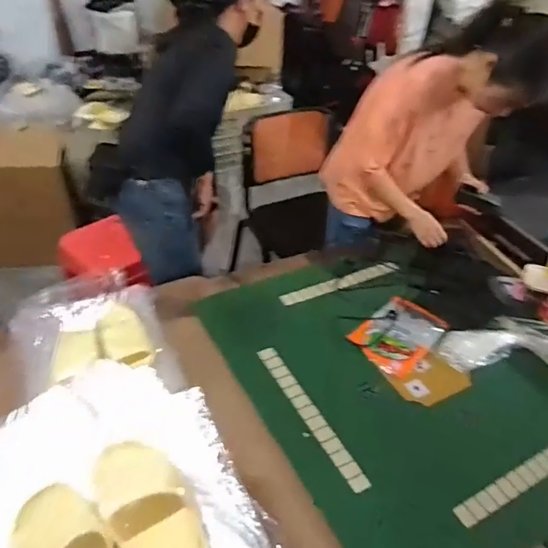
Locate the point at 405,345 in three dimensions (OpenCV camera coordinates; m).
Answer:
(0.349, 0.193, 1.240)

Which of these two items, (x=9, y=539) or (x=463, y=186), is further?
(x=463, y=186)

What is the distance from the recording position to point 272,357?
45.60 inches

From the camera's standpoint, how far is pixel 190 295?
1.31m

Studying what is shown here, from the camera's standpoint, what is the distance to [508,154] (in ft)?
7.12

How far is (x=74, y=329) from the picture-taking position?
1.12 metres

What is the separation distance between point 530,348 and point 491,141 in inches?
51.33

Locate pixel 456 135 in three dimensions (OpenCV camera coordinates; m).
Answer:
(0.557, -0.417, 1.474)

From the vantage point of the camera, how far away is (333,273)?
58.13 inches

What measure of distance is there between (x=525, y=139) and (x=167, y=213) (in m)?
1.62

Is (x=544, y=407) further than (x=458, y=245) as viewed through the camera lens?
No

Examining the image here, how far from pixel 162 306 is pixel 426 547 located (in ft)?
3.01

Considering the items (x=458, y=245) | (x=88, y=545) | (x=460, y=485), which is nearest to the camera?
(x=88, y=545)

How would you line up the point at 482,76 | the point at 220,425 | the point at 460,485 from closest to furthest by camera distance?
the point at 220,425 < the point at 460,485 < the point at 482,76

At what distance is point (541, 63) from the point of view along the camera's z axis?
1220 millimetres

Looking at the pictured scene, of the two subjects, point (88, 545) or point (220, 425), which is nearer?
point (88, 545)

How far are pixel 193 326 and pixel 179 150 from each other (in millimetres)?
509

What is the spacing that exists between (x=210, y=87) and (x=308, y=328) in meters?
0.72

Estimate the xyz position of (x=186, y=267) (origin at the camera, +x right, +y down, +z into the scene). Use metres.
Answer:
(-0.294, -0.018, 1.584)

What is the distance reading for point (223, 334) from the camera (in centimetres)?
132.9

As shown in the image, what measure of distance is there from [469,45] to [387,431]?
1.06m

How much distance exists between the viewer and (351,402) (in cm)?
131.4

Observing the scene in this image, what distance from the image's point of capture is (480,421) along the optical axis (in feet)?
3.82
